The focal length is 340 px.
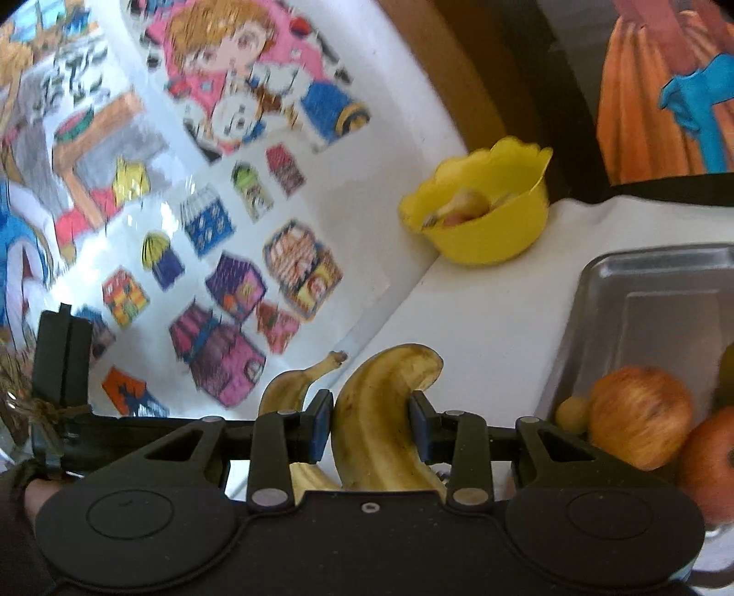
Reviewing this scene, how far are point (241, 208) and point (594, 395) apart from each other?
14.35 inches

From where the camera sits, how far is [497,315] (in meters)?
0.36

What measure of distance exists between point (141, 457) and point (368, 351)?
15.02 inches

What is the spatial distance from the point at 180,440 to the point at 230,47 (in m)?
0.45

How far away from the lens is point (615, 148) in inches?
19.87

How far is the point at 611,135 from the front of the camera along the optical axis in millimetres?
492

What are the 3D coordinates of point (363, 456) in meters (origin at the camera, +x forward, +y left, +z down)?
(0.106, 0.003, 0.046)

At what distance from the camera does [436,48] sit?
0.39m

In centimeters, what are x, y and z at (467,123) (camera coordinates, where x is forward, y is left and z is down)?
(45.6, -15.0, -29.8)

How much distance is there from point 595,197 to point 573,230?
350 mm

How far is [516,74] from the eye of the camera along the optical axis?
49.0 centimetres

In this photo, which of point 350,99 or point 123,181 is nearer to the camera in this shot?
point 123,181

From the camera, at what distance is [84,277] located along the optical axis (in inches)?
9.25

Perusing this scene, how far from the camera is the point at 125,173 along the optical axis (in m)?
0.26

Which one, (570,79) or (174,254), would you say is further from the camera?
(570,79)

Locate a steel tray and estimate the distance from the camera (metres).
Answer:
(652, 294), 0.243 metres

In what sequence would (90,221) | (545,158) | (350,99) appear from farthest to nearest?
1. (350,99)
2. (545,158)
3. (90,221)

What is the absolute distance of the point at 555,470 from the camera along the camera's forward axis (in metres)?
0.06

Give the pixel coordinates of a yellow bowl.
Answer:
(486,229)
